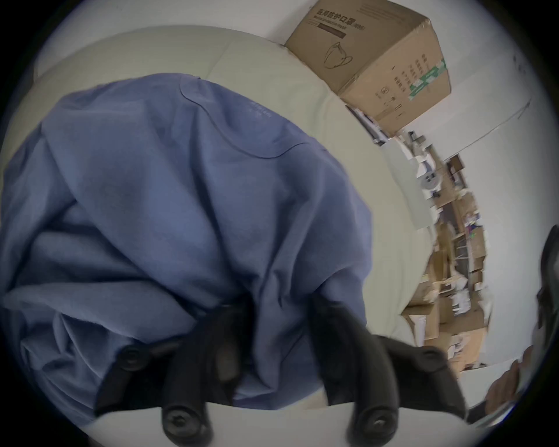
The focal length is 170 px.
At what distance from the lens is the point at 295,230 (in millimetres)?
101

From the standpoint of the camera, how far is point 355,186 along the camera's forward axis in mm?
231

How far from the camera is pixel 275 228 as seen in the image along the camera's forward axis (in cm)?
10.4

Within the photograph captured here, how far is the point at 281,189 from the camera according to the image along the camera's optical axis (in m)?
0.113

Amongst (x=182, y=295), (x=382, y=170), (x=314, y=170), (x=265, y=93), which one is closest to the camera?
(x=182, y=295)

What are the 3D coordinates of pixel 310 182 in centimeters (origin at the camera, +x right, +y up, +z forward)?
(2.1, 2.9, 11.0)

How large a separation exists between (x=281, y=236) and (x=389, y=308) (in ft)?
0.739

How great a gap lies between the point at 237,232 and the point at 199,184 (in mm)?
42

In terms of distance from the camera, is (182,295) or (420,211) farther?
(420,211)

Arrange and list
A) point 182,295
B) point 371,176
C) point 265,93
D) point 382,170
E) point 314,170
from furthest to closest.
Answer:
point 382,170 → point 371,176 → point 265,93 → point 314,170 → point 182,295

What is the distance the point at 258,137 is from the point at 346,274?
122 mm

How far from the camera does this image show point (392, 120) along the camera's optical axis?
0.566 meters

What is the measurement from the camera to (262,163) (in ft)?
0.382

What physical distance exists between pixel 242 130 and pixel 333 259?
0.397ft

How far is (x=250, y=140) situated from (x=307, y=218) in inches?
3.04

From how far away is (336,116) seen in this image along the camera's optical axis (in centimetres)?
30.9

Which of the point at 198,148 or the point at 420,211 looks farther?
the point at 420,211

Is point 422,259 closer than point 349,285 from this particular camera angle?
No

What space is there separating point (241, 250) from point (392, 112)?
0.842m

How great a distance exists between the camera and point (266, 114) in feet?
0.431

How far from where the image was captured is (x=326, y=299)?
91mm

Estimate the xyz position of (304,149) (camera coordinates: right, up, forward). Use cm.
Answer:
(1.9, 5.8, 11.9)

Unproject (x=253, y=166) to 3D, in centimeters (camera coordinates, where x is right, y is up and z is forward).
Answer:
(-1.9, 4.2, 11.4)
